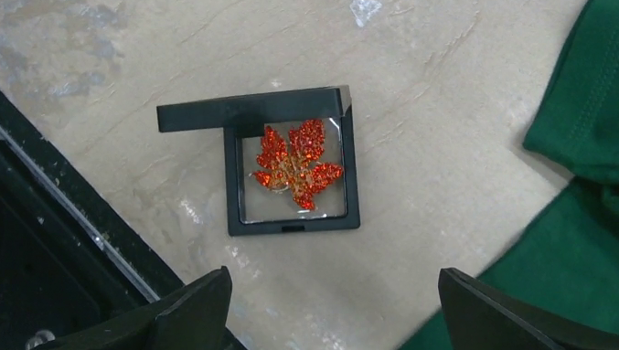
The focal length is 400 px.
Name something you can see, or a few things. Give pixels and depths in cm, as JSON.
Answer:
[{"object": "brooch", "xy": [298, 164], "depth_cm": 20.7}, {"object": "small black square case", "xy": [293, 222], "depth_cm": 21.3}]

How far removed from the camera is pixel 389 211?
8.23 inches

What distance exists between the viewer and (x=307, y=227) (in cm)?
21.1

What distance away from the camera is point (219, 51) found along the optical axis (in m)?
0.233

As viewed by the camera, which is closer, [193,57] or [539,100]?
[539,100]

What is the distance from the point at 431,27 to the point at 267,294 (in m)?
0.171

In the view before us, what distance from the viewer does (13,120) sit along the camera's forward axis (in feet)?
0.861

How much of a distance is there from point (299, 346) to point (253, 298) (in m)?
0.036

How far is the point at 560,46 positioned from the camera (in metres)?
0.201

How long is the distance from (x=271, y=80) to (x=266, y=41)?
0.076ft

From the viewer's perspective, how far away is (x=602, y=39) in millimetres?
182

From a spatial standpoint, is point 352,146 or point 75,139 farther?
point 75,139

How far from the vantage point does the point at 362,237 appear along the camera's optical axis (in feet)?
0.690

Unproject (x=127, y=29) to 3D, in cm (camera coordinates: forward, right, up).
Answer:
(24.4, -10.8, 8.6)

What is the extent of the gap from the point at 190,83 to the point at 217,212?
0.076 m

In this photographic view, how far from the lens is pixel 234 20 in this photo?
23.3cm

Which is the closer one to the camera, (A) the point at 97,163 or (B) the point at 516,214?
(B) the point at 516,214

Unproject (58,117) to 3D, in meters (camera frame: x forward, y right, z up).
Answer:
(0.247, -0.149, 0.034)
